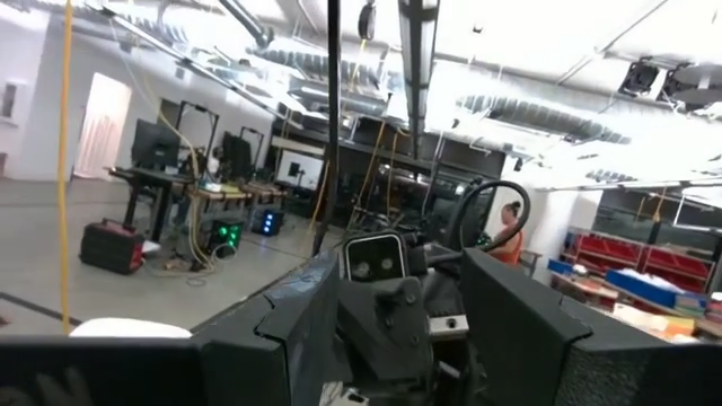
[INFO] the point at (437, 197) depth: 5.8 m
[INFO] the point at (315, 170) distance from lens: 6.1 m
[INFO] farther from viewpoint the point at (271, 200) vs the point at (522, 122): The point at (271, 200)
